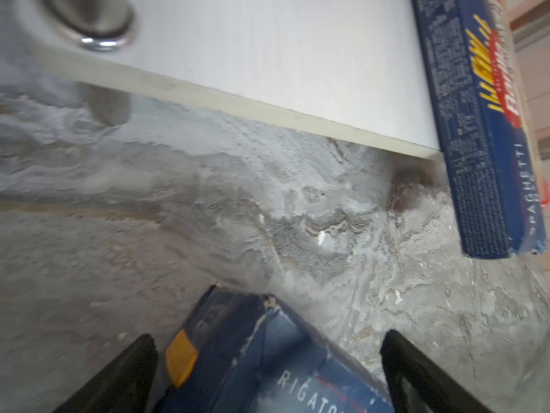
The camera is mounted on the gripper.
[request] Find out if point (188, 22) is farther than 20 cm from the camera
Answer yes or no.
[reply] no
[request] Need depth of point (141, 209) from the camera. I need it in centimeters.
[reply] 14.1 cm
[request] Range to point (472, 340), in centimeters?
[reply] 31.4 cm
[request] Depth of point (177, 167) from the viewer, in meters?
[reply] 0.156 m
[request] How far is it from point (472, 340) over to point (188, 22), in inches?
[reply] 17.5 in
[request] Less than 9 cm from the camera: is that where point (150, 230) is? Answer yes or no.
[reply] no
